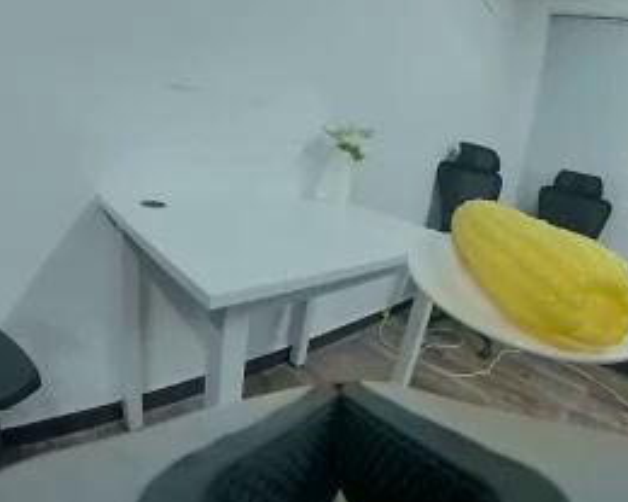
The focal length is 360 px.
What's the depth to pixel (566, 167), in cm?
248.0
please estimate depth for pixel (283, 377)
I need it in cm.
164.7
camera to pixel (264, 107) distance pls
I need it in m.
1.189
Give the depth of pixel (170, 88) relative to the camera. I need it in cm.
94.5
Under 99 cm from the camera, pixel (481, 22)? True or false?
False
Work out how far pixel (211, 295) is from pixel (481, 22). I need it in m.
2.617
